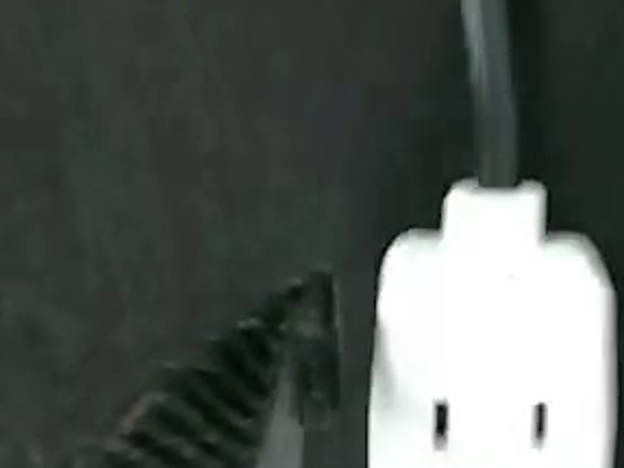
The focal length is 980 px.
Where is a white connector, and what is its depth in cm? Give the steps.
Position in the image: (494, 377)
Opposite edges: (370, 445), (611, 448)
Apparent size = √((611 − 370)² + (448 − 445)²) = 241 px
Real size ≈ 2.8 cm
Distance = focal length × real size ÷ apparent size = 980 × 2.8 ÷ 241 = 11.4 cm
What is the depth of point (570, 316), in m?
0.12
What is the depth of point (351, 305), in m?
0.13
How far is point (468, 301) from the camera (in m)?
0.12
